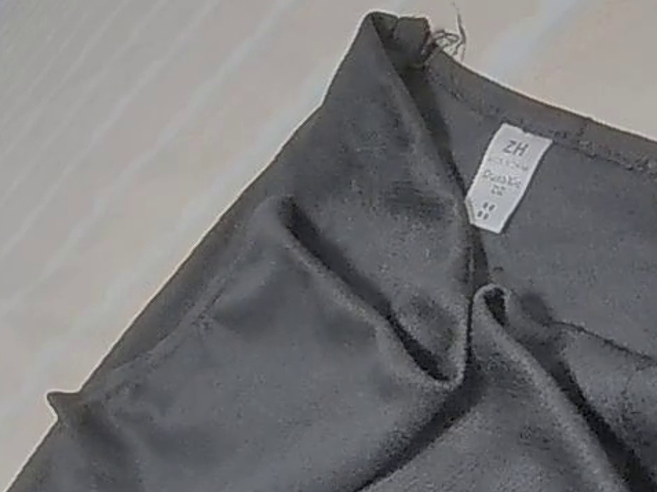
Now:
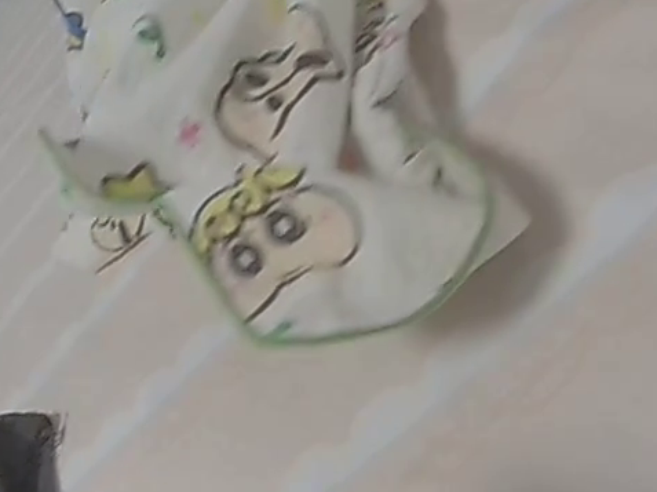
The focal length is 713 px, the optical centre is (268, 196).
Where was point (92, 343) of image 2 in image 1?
out of view
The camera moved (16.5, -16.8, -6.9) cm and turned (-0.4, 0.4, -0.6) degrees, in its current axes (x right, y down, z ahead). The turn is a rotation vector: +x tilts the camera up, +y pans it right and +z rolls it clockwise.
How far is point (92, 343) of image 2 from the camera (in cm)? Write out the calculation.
Same point in image 1: out of view, so can't triangulate
Depth by eye ≈ 33.9 cm
